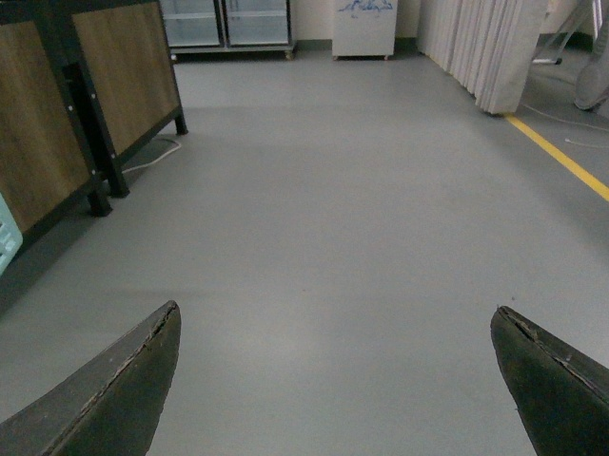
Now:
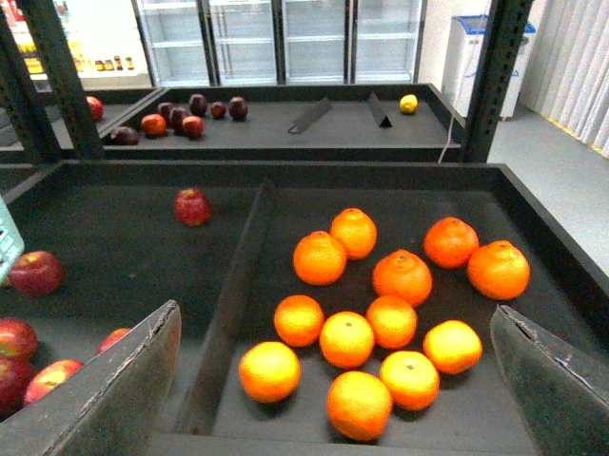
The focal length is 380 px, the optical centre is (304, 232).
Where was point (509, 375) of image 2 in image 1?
on the gripper
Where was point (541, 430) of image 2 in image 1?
on the gripper
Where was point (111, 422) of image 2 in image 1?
on the gripper
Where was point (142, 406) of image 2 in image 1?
on the gripper
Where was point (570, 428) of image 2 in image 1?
on the gripper
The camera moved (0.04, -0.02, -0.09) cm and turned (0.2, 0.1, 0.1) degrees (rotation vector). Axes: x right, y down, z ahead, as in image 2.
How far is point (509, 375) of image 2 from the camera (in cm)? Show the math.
Match in image 1: it moves with the camera, so can't triangulate
Estimated depth ~ 9.1 cm
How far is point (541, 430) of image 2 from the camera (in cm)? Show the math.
Match in image 1: it moves with the camera, so can't triangulate
Estimated depth ~ 8.2 cm
